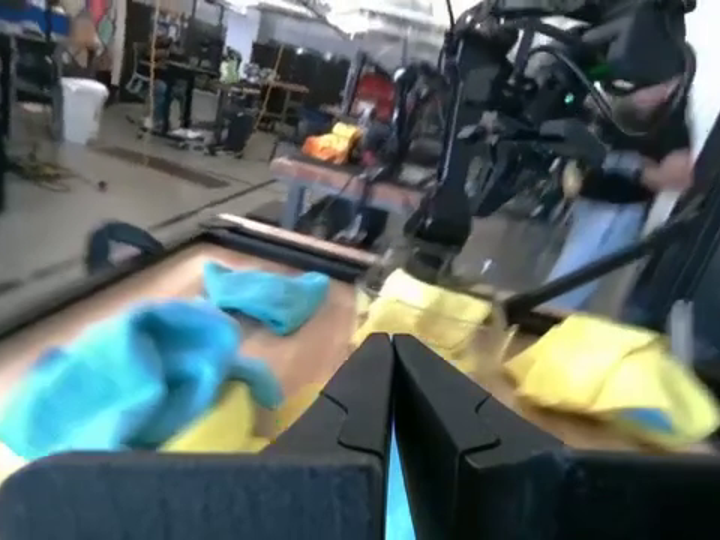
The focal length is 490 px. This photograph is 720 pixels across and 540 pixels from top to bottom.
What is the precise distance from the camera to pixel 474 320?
1.799 ft

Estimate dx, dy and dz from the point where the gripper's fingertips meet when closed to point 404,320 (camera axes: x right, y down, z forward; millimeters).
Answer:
(42, 37, 446)

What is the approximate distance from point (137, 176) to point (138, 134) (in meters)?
1.211

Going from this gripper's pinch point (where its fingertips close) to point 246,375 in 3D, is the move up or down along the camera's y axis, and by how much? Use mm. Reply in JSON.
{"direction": "down", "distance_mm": 65}

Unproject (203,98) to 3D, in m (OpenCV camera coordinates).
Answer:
(-1.667, -1.823, 5.131)

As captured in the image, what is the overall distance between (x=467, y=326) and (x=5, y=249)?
2.858 meters

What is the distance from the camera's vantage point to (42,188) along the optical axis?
3.562 metres

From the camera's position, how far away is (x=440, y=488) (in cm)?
6.9

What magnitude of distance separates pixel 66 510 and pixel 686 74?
514 millimetres

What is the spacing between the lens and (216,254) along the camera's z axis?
0.760 metres

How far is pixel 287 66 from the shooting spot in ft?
16.297

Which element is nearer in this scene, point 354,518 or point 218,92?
point 354,518

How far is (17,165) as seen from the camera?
3671mm

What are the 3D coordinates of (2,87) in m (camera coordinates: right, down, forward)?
(-2.636, -1.342, 3.505)

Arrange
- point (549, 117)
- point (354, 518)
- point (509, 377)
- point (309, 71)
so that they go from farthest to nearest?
point (309, 71) > point (509, 377) > point (549, 117) > point (354, 518)

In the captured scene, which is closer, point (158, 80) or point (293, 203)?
point (293, 203)

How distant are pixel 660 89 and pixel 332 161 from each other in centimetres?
166.3

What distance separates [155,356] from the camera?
320 millimetres

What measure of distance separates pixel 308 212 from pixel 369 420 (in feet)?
6.335

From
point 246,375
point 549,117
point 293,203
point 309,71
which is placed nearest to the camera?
point 246,375

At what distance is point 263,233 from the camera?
0.856 m

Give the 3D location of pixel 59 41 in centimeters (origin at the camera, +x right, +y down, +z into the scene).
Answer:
(-245.3, -186.5, 389.4)

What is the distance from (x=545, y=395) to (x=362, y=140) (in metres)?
1.743

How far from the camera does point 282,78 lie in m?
5.009

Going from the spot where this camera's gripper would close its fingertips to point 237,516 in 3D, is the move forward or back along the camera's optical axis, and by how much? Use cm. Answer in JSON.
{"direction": "back", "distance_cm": 7.5}

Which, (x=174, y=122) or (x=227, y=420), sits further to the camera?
(x=174, y=122)

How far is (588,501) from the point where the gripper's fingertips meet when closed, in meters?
0.074
